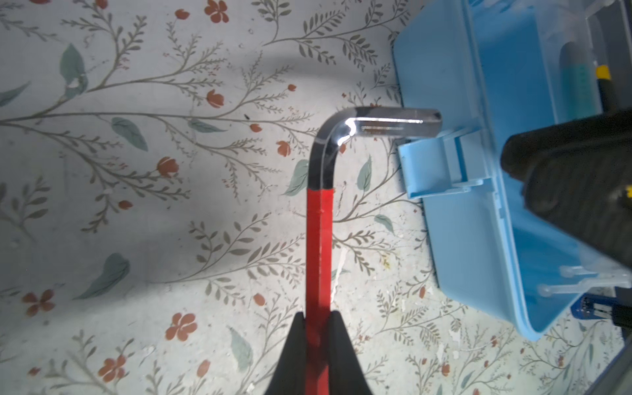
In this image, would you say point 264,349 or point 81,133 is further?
point 264,349

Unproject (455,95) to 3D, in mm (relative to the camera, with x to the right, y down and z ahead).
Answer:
(105, -72, 168)

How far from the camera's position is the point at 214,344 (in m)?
0.145

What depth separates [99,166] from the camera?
12.8 centimetres

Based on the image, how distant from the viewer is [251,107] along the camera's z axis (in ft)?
0.538

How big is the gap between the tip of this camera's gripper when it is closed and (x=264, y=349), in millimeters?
88

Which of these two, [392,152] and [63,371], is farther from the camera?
[392,152]

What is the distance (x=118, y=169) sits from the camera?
131mm

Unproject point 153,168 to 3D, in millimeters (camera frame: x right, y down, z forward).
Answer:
(-101, -17, 138)

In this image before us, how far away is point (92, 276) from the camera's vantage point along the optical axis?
4.86 inches

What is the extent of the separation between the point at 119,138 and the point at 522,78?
329 mm

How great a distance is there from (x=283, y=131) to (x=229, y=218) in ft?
0.241

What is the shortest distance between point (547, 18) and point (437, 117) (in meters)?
0.215

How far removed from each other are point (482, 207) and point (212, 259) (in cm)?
19.7

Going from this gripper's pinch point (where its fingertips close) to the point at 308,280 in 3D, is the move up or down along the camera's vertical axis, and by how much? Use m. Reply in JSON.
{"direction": "up", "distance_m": 0.020}

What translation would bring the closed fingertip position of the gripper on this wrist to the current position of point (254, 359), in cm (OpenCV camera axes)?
(-4.2, 5.4, 6.0)

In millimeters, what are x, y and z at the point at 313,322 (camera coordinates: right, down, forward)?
(-1, 45, 86)

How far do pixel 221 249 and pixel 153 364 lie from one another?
7.0 centimetres

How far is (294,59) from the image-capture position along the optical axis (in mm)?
180

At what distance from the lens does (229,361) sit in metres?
0.148

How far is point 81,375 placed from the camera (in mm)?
119

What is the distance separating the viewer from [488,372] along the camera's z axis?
0.250 meters

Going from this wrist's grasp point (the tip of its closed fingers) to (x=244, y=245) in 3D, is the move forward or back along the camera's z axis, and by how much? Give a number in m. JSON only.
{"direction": "forward", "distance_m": 0.062}

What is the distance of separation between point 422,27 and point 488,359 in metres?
0.330

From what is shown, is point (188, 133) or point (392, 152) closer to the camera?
point (188, 133)
